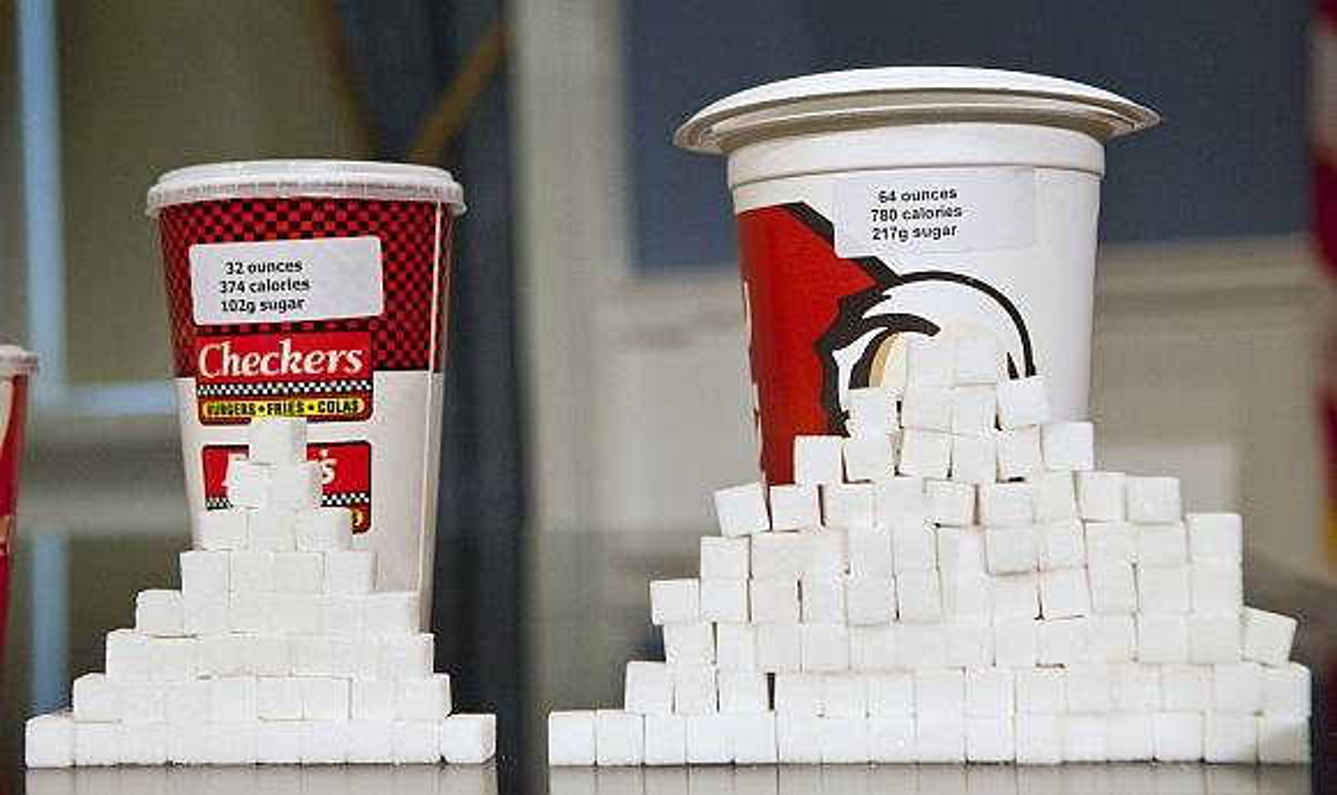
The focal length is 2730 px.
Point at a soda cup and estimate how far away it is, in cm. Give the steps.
Location: (909, 229)
Edges: (743, 284), (1153, 123)
Apparent size = √((1153 − 743)² + (284 − 123)²) = 440 px
Real size ≈ 15.2 cm
Distance from the camera = focal length × real size / apparent size = 2730 × 15.2 / 440 = 94.3 cm
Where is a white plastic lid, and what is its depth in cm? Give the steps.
Location: (909, 104)
Edges: (678, 127), (1149, 109)
Apparent size = √((1149 − 678)² + (127 − 109)²) = 471 px
Real size ≈ 16.0 cm
Distance from the camera = focal length × real size / apparent size = 2730 × 16.0 / 471 = 92.7 cm
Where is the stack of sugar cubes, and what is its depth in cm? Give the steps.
Location: (957, 607)
Edges: (549, 717), (1289, 621)
Apparent size = √((1289 − 549)² + (717 − 621)²) = 746 px
Real size ≈ 22.5 cm
Distance from the camera = focal length × real size / apparent size = 2730 × 22.5 / 746 = 82.3 cm
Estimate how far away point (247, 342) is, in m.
0.935
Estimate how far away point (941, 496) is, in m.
0.832
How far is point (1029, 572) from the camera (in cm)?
82.7
